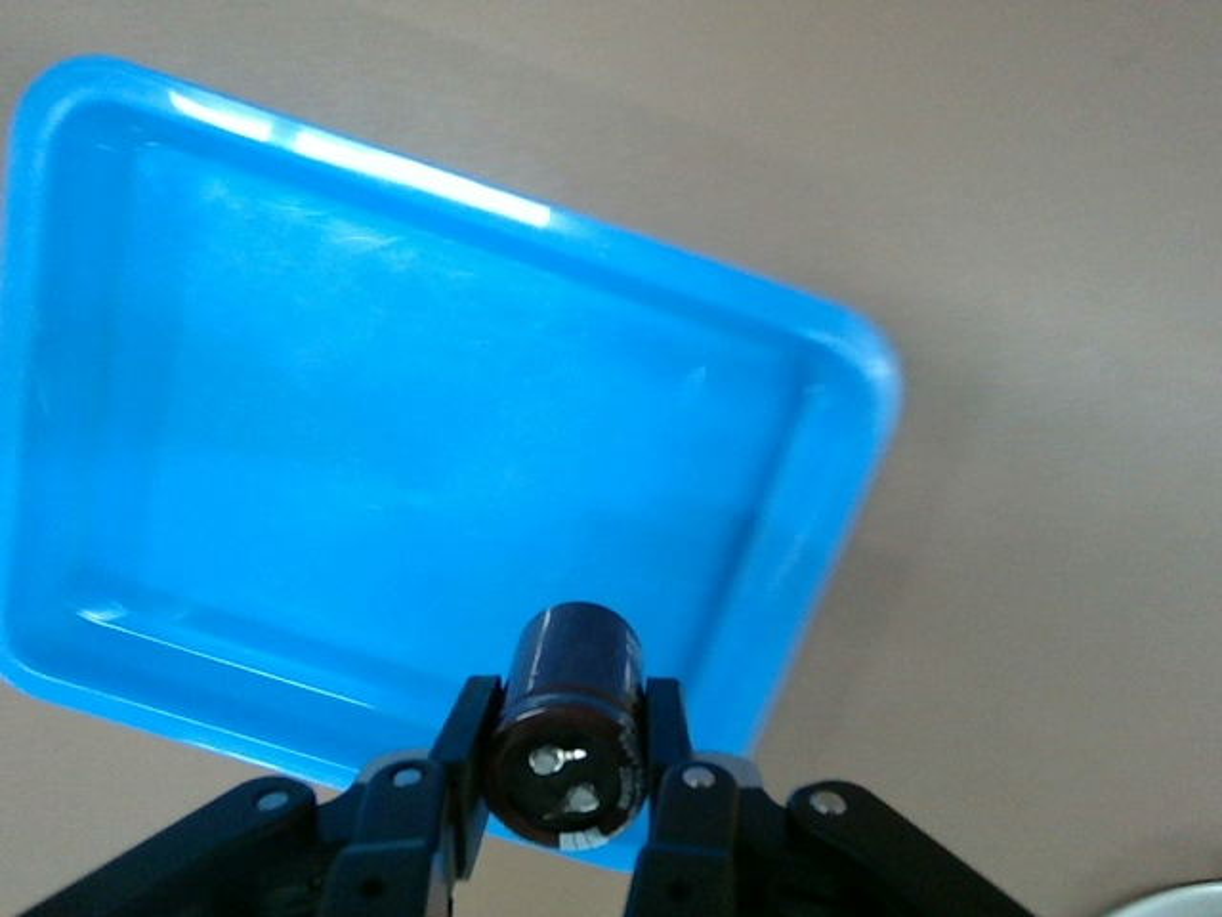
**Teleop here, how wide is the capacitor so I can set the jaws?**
It's about 0.027m across.

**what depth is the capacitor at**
I'd say 0.124m.

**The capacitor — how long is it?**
Roughly 0.050m.

